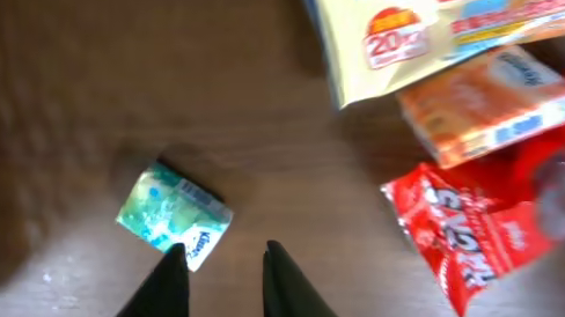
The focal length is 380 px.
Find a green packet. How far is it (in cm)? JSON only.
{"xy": [173, 214], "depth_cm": 27.2}
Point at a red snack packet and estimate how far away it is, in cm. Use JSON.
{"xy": [489, 211], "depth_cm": 22.0}
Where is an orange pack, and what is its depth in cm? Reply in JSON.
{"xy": [497, 100], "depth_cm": 21.4}
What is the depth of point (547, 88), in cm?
20.5
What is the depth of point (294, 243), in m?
0.29
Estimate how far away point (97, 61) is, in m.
0.28
